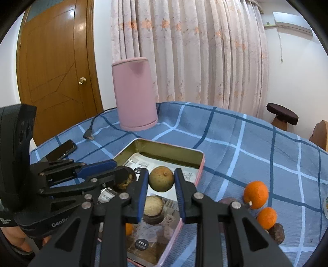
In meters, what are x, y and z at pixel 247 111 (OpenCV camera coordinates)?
(1.401, -0.475, 1.629)

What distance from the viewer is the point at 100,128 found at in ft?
1.356

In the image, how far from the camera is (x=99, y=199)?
0.604ft

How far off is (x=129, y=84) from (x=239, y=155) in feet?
1.133

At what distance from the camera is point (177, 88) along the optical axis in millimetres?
1082

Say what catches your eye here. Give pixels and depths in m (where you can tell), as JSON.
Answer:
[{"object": "dark phone", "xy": [63, 151], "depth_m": 0.308}, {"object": "checked blue tablecloth", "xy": [235, 131], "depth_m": 0.306}, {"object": "dark brown wrinkled fruit", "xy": [277, 233]}, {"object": "matte pink cylindrical kettle", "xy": [135, 94], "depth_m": 0.346}, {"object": "polished wooden door", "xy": [55, 68]}, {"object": "black plug", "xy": [88, 136], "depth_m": 0.363}]

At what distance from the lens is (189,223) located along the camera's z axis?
6.6cm

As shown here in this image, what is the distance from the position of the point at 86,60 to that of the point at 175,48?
77.5 cm

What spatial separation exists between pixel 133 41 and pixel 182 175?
40.68 inches

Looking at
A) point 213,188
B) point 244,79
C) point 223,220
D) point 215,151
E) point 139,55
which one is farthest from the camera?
point 244,79

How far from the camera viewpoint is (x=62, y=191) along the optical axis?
0.264 feet

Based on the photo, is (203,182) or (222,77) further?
(222,77)

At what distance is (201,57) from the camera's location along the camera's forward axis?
998 millimetres

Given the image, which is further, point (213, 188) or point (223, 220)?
point (213, 188)

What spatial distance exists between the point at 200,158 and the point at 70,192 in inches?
8.07

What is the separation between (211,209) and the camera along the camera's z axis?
0.207 feet

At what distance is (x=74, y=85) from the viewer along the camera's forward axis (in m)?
0.789

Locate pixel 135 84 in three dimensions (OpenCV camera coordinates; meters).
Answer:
(-0.069, -0.161, 0.332)
